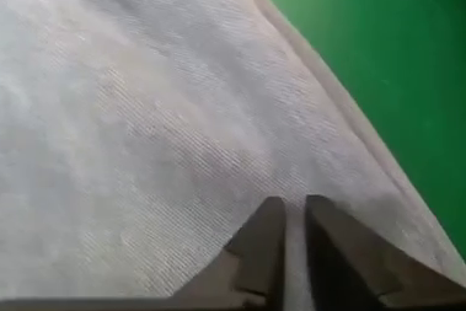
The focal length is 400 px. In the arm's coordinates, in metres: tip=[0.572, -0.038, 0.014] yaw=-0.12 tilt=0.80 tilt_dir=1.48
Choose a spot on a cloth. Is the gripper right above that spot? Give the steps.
Cloth: pixel (100, 98)
Where the gripper would land: (291, 228)
Offset right in the image ≈ -0.060 m
Offset up in the image ≈ 0.041 m
Image right, in the arm's axes = (cos(yaw), sin(yaw)) = (cos(-0.12), sin(-0.12)) = (0.993, -0.120)
Image up, in the arm's axes = (-sin(yaw), cos(yaw)) = (0.120, 0.993)
Move = offset right · image right + offset up · image up = -0.060 · (0.993, -0.120) + 0.041 · (0.120, 0.993) = (-0.055, 0.048) m
Target = tip + move = (0.572, -0.038) + (-0.055, 0.048) = (0.517, 0.010) m
Length of the move = √((-0.055)² + 0.048²) = 0.073 m
Lined up (within 0.02 m)? 0.073 ≥ 0.02, so no
